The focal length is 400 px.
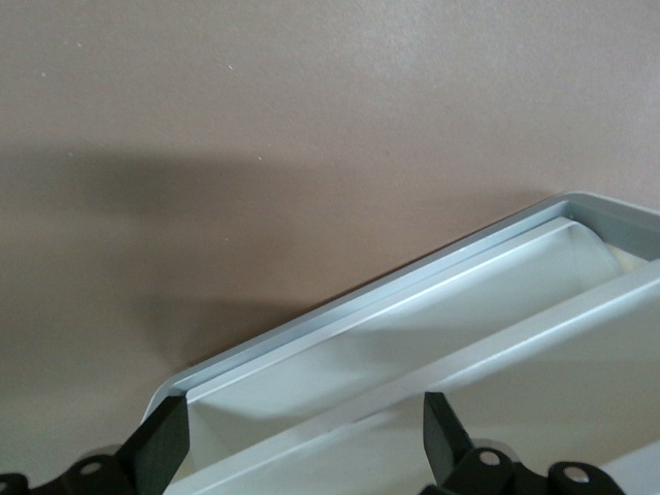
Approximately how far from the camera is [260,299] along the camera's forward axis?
243 millimetres

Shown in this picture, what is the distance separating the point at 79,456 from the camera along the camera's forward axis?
0.896 ft

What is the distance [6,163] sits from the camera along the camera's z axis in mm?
200

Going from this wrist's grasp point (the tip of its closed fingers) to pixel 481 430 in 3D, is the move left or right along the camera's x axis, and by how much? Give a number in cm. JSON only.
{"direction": "right", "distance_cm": 6.9}

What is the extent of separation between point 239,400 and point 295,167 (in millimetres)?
139

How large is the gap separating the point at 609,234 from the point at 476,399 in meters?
0.114

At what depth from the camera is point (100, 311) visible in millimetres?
236

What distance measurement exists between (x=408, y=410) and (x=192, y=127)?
169 mm

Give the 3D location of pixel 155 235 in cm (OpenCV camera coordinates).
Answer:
(-9.9, -0.9, 22.2)

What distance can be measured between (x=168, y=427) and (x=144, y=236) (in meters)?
0.122

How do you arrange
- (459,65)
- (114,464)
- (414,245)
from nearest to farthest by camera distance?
(114,464) → (459,65) → (414,245)

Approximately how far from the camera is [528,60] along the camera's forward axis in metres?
0.208

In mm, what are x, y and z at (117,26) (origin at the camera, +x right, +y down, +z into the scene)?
(-100, -105, 183)

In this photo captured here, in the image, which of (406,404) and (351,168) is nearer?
(406,404)

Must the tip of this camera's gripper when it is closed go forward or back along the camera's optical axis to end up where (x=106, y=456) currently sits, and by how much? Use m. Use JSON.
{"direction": "back", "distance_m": 0.056}

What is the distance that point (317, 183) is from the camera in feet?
0.724

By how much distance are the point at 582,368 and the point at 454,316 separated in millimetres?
71

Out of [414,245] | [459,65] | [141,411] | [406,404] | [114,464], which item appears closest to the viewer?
[114,464]

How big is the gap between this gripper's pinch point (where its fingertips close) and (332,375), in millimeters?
65

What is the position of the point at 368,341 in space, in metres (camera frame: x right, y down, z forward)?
(0.020, 0.050, 0.224)

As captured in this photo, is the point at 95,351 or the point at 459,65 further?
the point at 95,351

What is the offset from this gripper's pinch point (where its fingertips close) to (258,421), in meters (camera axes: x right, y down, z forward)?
(-0.034, 0.037, 0.070)

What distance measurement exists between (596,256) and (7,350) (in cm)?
34.0

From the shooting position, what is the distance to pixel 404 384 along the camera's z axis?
162mm

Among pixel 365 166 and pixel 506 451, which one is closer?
pixel 506 451

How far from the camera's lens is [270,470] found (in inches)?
6.35

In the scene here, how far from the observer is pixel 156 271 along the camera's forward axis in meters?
0.230
